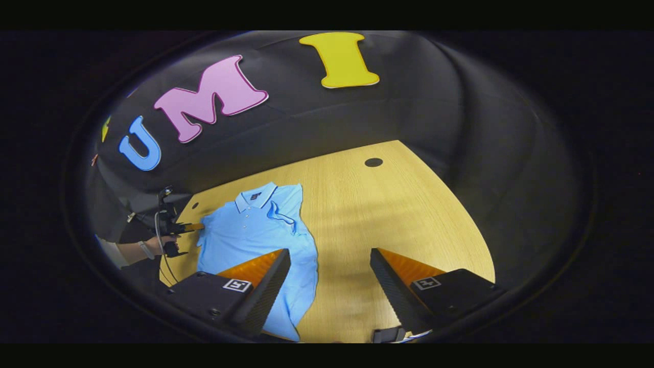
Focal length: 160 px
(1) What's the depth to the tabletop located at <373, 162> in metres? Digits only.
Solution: 0.471
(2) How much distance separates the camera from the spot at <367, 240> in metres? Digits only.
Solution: 0.297
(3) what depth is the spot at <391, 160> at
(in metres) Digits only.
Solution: 0.458
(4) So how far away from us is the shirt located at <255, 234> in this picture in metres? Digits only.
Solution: 0.366
